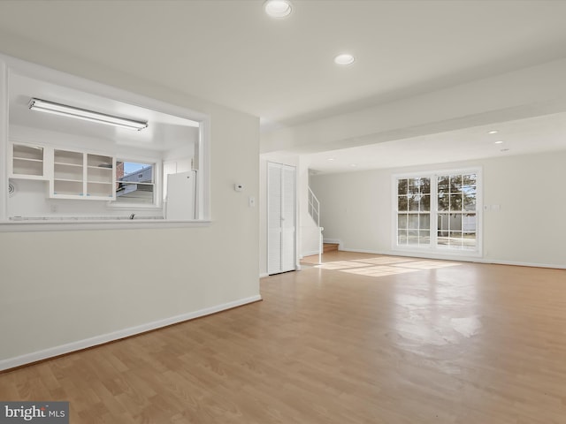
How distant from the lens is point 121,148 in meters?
6.35

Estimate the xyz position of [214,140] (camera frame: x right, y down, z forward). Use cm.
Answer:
(-81, -84, 378)

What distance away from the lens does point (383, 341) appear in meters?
2.86

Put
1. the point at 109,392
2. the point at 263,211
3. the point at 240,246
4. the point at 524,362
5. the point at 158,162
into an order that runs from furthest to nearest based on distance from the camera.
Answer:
the point at 158,162
the point at 263,211
the point at 240,246
the point at 524,362
the point at 109,392

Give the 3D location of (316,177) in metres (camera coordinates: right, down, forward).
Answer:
(1.14, -1.20, 10.95)

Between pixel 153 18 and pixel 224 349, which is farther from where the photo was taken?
pixel 224 349

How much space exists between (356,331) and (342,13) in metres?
2.69

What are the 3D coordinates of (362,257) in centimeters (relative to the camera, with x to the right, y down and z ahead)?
(214, 123, 860)

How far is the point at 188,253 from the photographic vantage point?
3.53 metres

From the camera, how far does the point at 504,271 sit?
6.43m

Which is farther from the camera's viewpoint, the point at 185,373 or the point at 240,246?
the point at 240,246

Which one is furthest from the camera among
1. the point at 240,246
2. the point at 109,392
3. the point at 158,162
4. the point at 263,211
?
the point at 158,162

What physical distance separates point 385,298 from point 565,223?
203 inches

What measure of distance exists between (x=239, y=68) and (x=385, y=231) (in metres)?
7.44

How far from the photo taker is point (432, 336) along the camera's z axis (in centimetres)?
297

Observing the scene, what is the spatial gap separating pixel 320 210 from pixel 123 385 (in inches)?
355

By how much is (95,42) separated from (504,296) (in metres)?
5.57

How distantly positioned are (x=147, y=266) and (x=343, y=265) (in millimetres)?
4949

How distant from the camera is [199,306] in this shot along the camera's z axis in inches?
142

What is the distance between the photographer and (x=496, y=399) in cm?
195

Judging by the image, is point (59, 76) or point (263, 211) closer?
point (59, 76)

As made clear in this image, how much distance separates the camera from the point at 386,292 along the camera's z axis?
4672mm

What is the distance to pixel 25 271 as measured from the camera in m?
2.47
